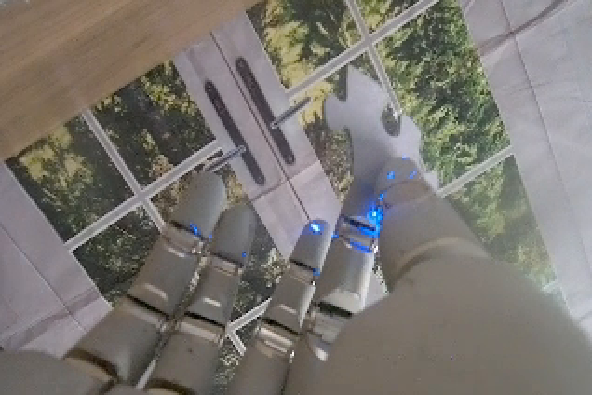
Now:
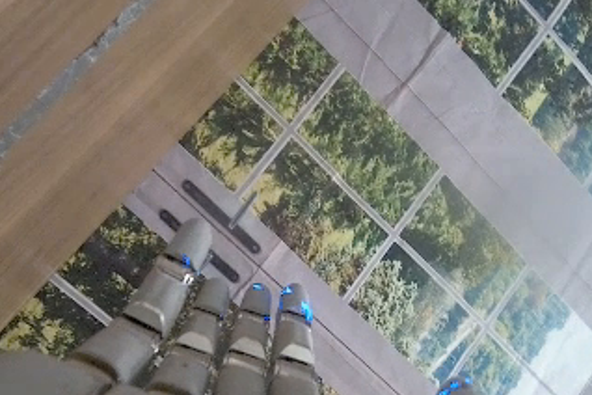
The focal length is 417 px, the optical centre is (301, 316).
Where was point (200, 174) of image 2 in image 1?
[258, 56]
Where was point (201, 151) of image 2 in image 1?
[267, 31]
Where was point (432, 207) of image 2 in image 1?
[485, 185]
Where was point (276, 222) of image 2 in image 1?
[319, 139]
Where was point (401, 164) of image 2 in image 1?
[471, 126]
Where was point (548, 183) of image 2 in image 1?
out of view
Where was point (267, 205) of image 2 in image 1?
[315, 117]
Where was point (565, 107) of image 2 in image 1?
out of view
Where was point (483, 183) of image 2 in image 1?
[549, 179]
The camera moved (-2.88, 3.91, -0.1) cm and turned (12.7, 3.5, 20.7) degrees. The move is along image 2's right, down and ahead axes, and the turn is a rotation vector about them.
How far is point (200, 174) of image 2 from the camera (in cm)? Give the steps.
Same point in image 1: (258, 56)
Lens distortion: small, but non-square pixels can throw off triangulation
Depth: about 53.6 cm
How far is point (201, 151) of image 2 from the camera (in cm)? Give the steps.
Same point in image 1: (267, 31)
Lens distortion: small, but non-square pixels can throw off triangulation
Depth: about 53.7 cm
